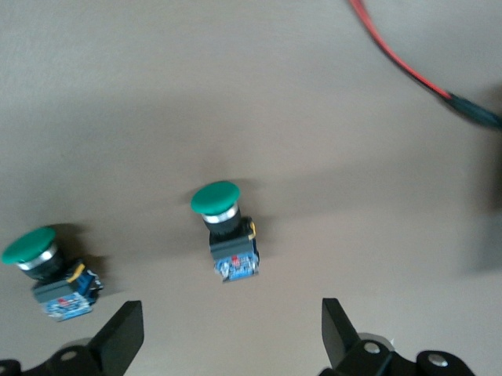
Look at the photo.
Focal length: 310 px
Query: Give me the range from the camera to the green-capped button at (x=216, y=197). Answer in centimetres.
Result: roughly 22.7 centimetres
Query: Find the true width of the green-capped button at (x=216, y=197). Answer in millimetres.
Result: roughly 37 millimetres
